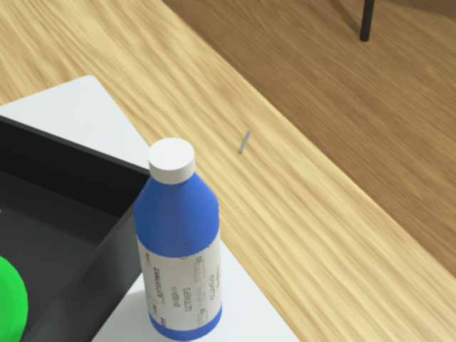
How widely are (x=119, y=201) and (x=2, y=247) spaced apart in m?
0.108

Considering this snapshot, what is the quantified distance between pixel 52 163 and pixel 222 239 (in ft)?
0.543

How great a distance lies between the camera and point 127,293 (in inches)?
24.63

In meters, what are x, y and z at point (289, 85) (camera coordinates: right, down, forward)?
(0.169, -0.236, 2.083)

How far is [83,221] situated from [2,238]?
0.071 m

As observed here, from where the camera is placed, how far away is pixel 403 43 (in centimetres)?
221.3

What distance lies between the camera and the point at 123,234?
0.584 meters

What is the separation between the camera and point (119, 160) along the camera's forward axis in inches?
24.76

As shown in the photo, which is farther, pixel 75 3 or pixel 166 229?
pixel 75 3

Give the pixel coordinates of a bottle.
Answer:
(179,244)

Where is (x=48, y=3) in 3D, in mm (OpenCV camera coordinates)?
(-222, -206, 937)

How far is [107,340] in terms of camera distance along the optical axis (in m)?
0.594

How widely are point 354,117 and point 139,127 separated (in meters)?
1.286

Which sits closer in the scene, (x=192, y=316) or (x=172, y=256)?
(x=172, y=256)

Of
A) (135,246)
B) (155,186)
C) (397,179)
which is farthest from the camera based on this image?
(397,179)

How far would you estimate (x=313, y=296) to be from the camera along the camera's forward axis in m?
0.622

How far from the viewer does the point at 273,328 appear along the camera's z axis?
60.0 centimetres

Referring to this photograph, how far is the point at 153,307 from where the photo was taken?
0.576 meters
